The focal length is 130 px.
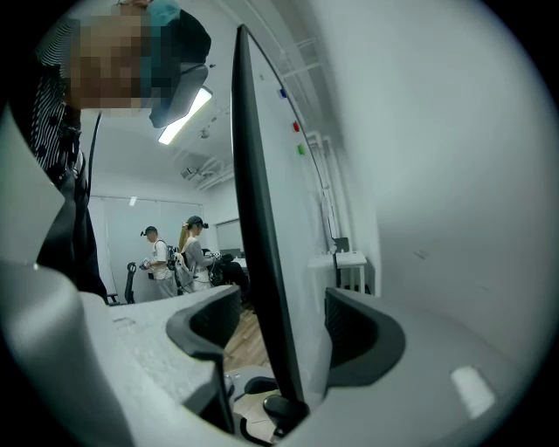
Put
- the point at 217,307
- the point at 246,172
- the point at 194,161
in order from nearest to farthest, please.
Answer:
1. the point at 217,307
2. the point at 246,172
3. the point at 194,161

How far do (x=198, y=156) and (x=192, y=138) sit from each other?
1.991ft

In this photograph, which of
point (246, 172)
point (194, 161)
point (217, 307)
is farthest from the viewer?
point (194, 161)

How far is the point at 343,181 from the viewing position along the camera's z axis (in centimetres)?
243.1

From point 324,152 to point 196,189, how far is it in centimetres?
354.2

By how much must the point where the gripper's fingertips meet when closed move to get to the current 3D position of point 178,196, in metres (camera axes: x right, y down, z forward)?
(-2.708, -0.713, 2.817)

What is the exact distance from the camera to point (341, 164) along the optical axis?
2442mm

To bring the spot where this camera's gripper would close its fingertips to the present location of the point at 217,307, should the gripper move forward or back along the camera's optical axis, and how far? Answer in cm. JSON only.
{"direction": "back", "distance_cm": 3.2}

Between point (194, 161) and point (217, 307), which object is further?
point (194, 161)

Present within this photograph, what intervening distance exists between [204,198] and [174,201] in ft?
3.025

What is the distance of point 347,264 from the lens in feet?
5.761

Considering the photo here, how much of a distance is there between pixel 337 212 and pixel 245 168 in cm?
262.2

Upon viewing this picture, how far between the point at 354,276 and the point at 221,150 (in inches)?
157.31

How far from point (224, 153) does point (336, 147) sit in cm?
266.1

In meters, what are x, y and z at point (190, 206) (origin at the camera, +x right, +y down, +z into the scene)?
(-2.501, -0.425, 3.199)

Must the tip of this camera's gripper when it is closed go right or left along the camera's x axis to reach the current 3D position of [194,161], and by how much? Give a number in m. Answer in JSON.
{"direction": "left", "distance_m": 2.293}

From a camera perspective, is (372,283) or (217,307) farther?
(372,283)

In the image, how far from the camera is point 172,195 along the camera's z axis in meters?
2.788

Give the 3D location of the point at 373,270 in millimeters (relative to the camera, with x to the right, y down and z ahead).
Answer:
(1431, 756, 1746)

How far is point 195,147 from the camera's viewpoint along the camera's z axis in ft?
8.286

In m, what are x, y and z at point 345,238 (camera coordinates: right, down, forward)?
(1.171, 0.311, 2.271)

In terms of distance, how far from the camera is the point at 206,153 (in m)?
2.788

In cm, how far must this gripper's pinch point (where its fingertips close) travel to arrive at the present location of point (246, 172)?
9.7

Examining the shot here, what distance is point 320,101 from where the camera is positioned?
2050mm

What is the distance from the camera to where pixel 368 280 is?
2.148m

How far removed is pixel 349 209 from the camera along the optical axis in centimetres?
238.8
